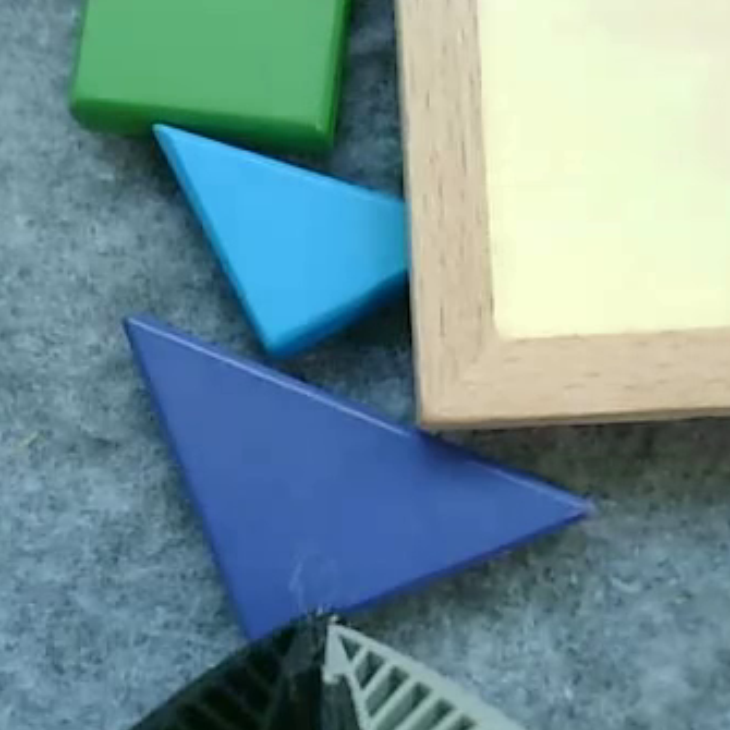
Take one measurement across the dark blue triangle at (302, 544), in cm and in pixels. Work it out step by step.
Physical size: about 3.1 cm
Edge pixels: (265, 635), (361, 405)
Size in pixels = sqrt((361 - 265)^2 + (635 - 405)^2) = 249 px
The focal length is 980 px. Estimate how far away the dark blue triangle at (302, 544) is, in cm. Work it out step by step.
Distance = focal length * physical size / size in pixels = 980 * 3.1 / 249 = 12.2 cm
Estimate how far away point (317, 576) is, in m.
0.123
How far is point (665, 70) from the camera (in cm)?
13.1
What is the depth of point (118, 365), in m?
0.136
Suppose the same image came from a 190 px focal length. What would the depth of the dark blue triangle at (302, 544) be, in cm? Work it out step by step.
Distance = focal length * physical size / size in pixels = 190 * 3.1 / 249 = 2.4 cm
